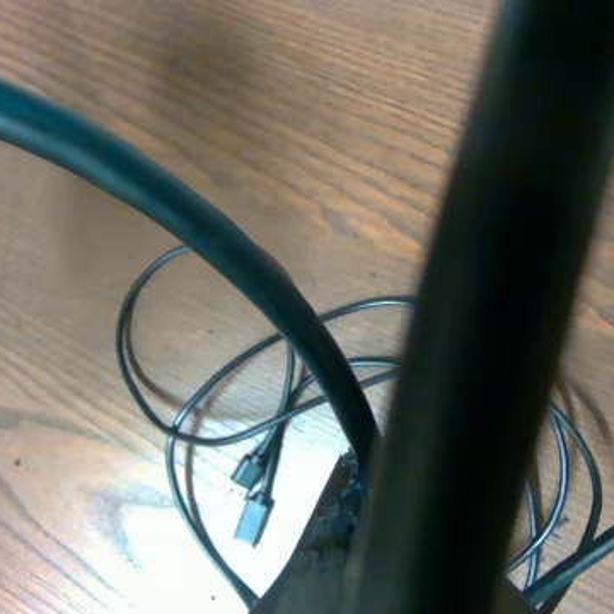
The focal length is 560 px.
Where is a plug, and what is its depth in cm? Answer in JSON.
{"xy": [258, 503], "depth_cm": 33.4}
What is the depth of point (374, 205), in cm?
34.8
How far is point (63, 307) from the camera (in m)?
0.38
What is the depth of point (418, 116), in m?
0.35
